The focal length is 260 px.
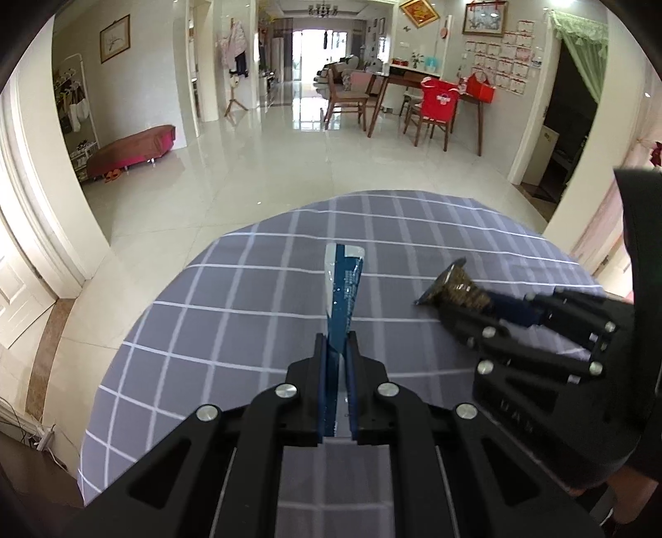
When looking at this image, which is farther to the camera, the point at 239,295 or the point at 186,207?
the point at 186,207

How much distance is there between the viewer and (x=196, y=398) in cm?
12.1

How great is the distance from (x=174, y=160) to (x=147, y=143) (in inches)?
14.90

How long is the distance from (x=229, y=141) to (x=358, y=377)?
2833mm

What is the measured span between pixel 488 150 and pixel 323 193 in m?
2.198

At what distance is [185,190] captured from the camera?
5.223 ft

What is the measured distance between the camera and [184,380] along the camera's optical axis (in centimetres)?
12.7

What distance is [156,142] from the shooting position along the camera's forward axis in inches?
71.24

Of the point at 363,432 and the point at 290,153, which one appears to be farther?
the point at 290,153

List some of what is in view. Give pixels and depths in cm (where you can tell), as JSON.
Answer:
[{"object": "brown wrapper", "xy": [451, 285]}, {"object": "long flattened blue-and-white foil wrapper", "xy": [344, 285], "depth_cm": 12.0}]

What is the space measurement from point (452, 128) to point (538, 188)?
4.942 feet

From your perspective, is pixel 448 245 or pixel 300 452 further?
pixel 448 245

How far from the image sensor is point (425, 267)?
19.6 cm

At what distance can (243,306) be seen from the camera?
165mm

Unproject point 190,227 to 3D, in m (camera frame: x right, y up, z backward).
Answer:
(-0.844, 0.295, -1.319)

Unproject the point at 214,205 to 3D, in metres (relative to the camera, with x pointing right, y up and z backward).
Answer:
(-0.766, 0.464, -1.467)

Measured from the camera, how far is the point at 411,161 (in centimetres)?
203.4

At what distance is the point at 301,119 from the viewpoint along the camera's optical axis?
275.6 cm
